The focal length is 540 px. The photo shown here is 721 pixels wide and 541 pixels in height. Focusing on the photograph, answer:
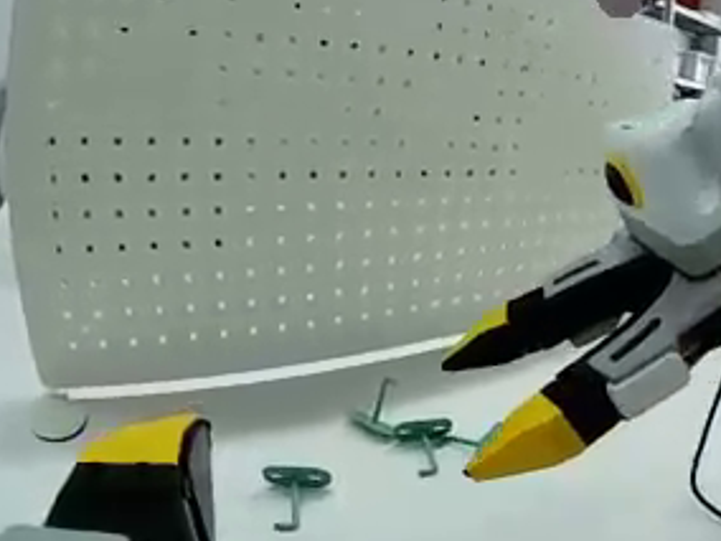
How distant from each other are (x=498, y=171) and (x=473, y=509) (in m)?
0.32

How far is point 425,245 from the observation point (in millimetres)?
493

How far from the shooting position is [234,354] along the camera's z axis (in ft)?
1.48

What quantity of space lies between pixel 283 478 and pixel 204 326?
148mm

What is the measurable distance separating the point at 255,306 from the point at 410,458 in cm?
17.2

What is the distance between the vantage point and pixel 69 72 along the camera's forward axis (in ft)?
1.05

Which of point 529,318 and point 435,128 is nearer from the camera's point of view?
point 529,318

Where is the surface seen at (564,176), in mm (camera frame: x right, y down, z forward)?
(219, -99, 542)

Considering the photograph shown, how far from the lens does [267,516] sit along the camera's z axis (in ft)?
1.04

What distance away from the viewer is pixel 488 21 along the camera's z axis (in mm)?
436

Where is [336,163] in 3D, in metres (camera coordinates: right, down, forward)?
(-0.020, -0.085, 0.428)

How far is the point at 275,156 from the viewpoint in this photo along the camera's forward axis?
1.332ft

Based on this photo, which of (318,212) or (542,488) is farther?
(318,212)

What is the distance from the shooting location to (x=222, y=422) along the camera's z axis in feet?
1.32

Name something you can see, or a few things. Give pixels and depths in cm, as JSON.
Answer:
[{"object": "pegboard", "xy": [331, 158], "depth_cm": 42.6}, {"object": "hooks", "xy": [412, 435], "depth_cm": 39.4}]

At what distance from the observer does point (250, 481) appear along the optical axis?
0.35 meters

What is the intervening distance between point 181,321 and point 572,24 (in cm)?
46.8

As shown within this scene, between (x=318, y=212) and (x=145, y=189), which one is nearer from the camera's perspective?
(x=145, y=189)
